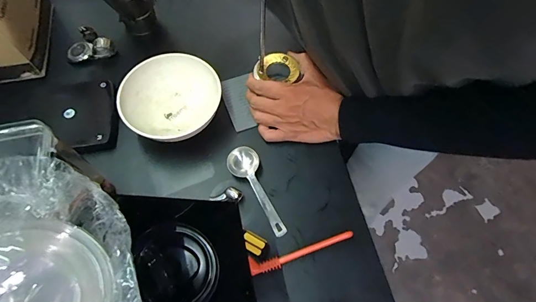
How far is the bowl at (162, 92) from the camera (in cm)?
48.2
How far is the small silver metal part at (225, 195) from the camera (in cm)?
44.1
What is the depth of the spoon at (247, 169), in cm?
43.8
